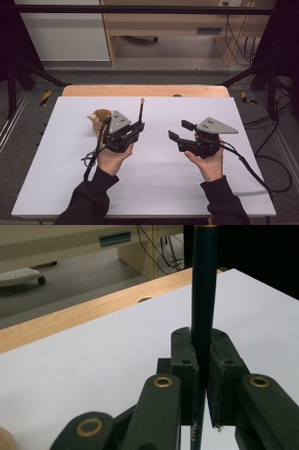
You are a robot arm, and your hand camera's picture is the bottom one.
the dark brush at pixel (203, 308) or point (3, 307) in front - The dark brush at pixel (203, 308).
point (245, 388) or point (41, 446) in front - Point (245, 388).
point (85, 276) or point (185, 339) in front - Point (185, 339).
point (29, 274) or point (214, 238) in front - Point (214, 238).
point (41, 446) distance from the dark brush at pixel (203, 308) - 252 millimetres.
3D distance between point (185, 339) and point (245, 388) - 36 millimetres.
